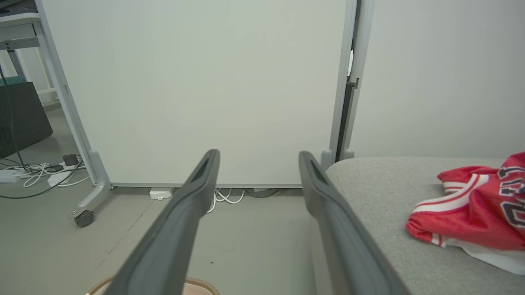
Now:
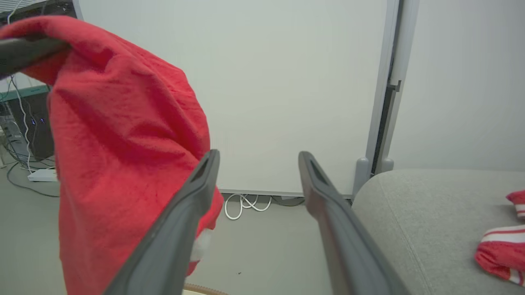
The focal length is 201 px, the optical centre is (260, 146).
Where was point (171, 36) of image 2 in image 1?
[138, 29]
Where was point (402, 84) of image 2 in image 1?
[359, 82]
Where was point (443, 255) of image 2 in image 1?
[381, 226]
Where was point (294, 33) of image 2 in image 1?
[261, 31]
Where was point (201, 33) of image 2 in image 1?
[169, 28]
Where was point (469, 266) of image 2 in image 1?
[401, 233]
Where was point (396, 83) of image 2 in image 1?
[355, 81]
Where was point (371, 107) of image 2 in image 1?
[334, 102]
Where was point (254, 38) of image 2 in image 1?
[223, 34]
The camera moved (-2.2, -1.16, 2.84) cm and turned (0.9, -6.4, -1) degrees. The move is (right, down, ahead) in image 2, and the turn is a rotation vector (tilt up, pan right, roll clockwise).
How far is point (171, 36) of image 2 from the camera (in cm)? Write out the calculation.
In image 1: (138, 29)
Lens distortion: small
Without the rotation = (138, 29) rotated by (-0.9, 6.4, 1) degrees = (170, 38)
Parallax in y = 38 − 36 = 2 px, too small to triangulate
Depth by eye ≈ 62.7 cm
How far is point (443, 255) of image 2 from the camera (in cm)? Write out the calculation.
In image 1: (381, 226)
Lens distortion: too large to triangulate
Depth by eye ≈ 23.8 cm
